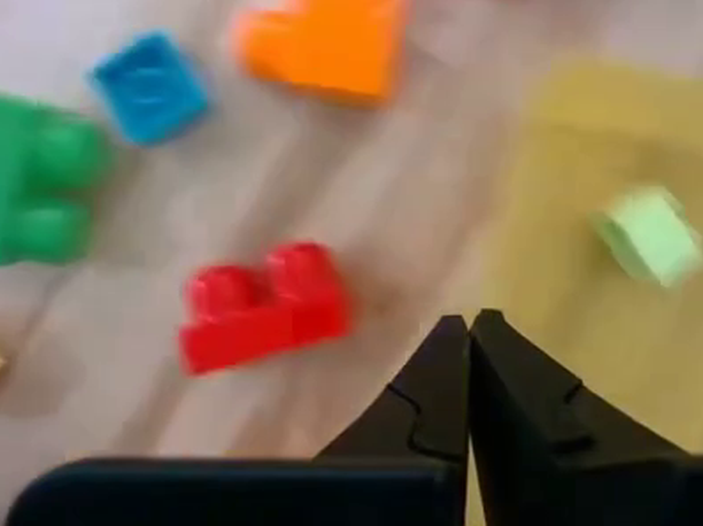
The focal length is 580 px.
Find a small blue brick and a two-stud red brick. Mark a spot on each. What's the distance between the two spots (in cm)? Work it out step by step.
Small blue brick: at (151, 84), depth ~ 21.8 cm
Two-stud red brick: at (264, 305), depth ~ 22.8 cm
Gap across the image ~ 9.5 cm
Depth gap = 22.8 - 21.8 = 1.0 cm
Total distance = sqrt(gap across the image**2 + depth gap**2) = sqrt(9.5**2 + 1.0**2) = 9.6 cm
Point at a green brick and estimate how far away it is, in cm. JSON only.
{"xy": [25, 179], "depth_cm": 21.4}
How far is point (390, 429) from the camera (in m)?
0.064
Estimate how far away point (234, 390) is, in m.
0.247
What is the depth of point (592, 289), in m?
0.248
